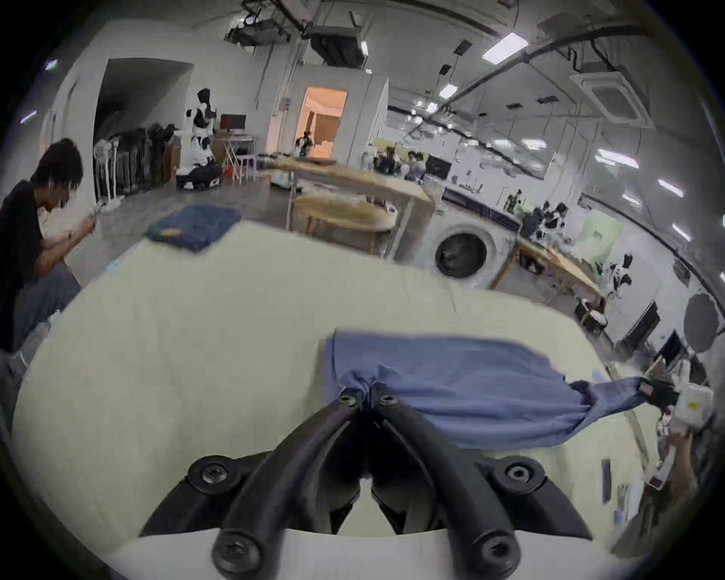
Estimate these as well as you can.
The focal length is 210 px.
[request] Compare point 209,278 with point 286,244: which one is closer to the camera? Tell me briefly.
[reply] Looking at point 209,278 and point 286,244, the camera sits closer to point 209,278.
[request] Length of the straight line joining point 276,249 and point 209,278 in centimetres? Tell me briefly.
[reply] In the real scene, point 276,249 and point 209,278 are separated by 22.6 centimeters, point to point.
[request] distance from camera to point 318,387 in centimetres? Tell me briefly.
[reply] Point 318,387 has a depth from the camera of 31.3 centimeters.
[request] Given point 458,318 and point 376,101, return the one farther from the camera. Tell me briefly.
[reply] Comparing point 458,318 with point 376,101, the object at greater depth is point 376,101.
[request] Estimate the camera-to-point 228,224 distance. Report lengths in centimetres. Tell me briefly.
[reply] In this image, the depth of point 228,224 is roughly 58.9 centimeters.
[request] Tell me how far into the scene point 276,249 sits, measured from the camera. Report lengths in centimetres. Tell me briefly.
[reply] Along the camera's viewing axis, point 276,249 is 59.2 centimeters out.
